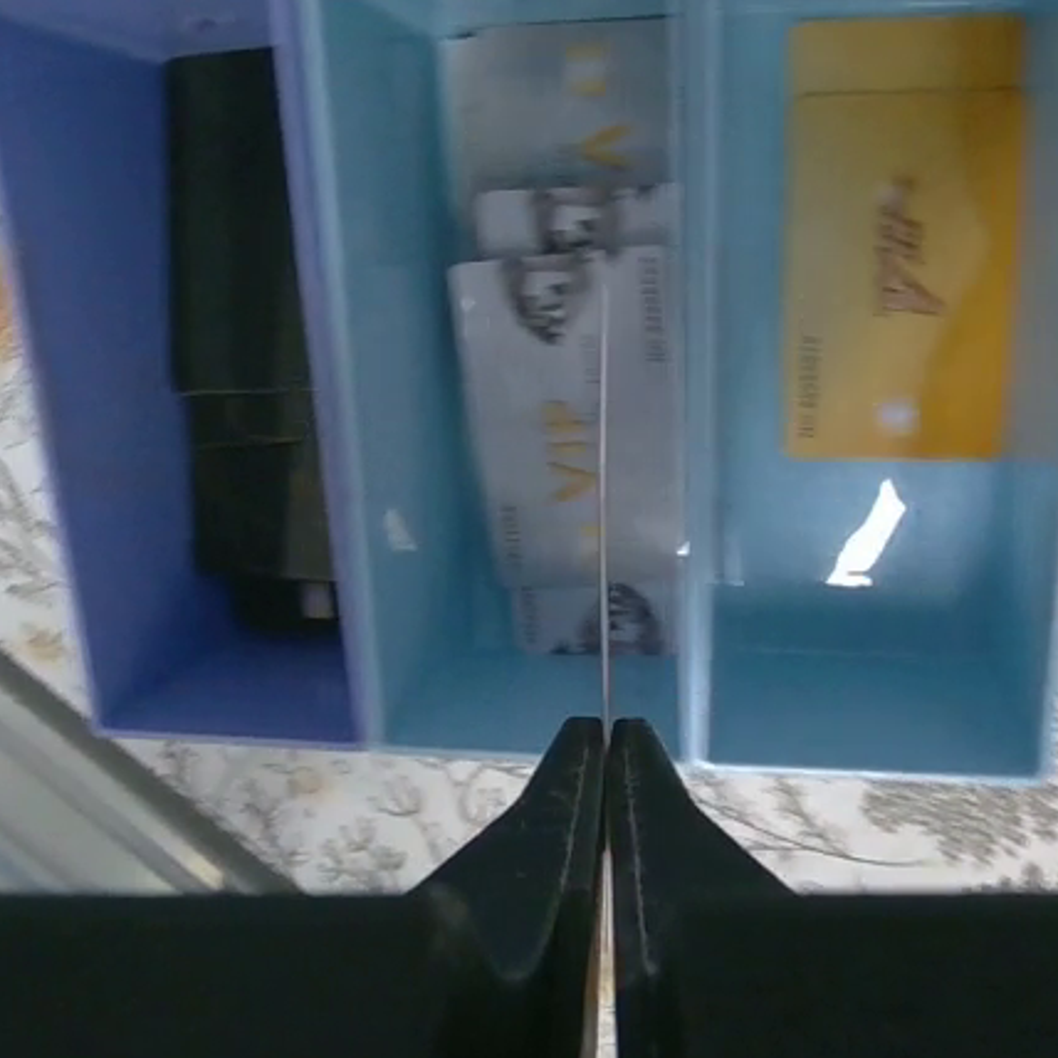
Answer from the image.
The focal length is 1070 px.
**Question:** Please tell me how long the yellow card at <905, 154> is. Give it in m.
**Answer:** 0.086

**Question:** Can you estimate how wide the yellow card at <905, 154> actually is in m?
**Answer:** 0.054

